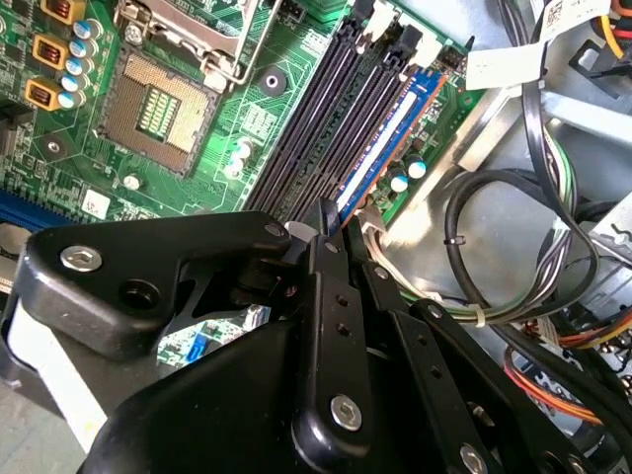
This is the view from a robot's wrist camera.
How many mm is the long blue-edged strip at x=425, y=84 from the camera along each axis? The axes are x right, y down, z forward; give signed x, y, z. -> (40, -55, 141)
